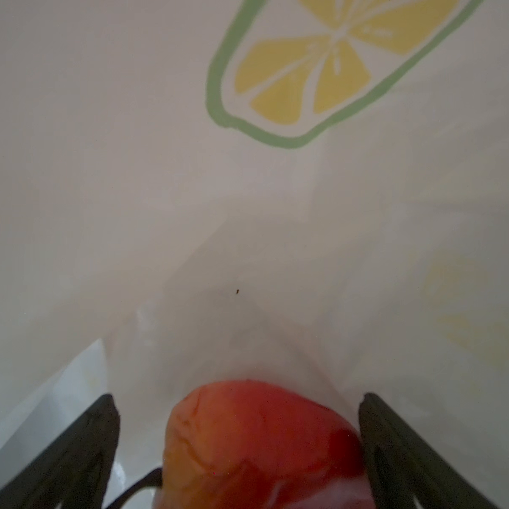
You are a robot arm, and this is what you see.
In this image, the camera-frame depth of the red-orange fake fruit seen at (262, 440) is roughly 8 cm.
